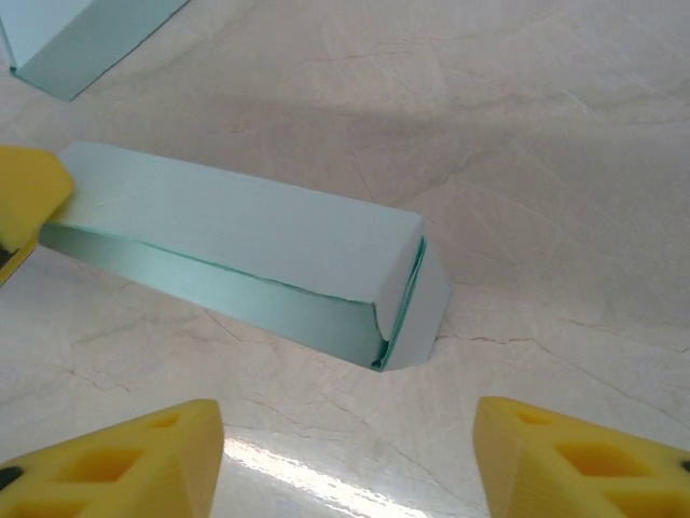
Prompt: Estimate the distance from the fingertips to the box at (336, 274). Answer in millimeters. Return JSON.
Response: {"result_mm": 38}

